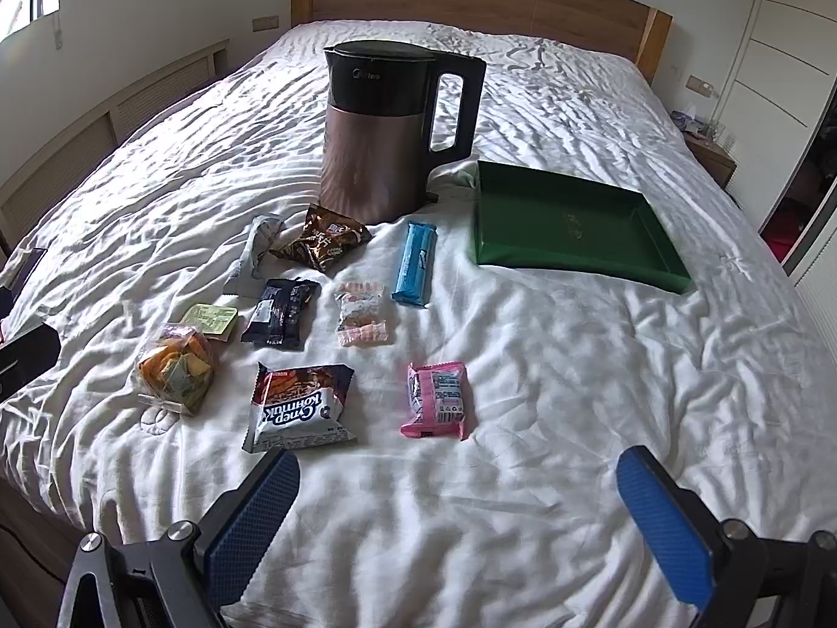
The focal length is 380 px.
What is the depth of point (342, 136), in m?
0.388
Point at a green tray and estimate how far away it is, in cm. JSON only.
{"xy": [569, 229], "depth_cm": 50.9}
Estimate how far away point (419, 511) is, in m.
0.255
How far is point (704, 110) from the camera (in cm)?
147.5
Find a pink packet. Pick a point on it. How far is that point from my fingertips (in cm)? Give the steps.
Where the fingertips would meet: at (461, 443), depth ≈ 12.9 cm
Pink packet: at (437, 401), depth ≈ 30.5 cm
Forward = object depth - fingertip depth = 30.5 - 12.9 = 17.6 cm
Right of the fingertips ≈ -1.8 cm
Down from the fingertips ≈ 1.4 cm
Total distance = √(forward² + right² + down²) = √(17.6² + (-1.8)² + 1.4²) = 17.7 cm
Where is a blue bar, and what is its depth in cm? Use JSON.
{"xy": [415, 263], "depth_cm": 40.6}
